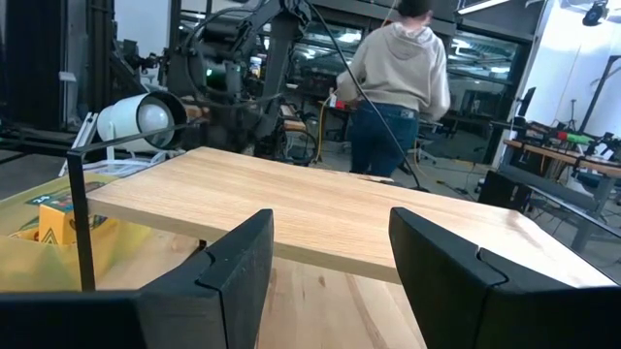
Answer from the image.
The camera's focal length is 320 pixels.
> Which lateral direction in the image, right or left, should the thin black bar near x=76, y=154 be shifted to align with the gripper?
Right.
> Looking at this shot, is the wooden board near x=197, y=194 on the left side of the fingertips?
Yes.
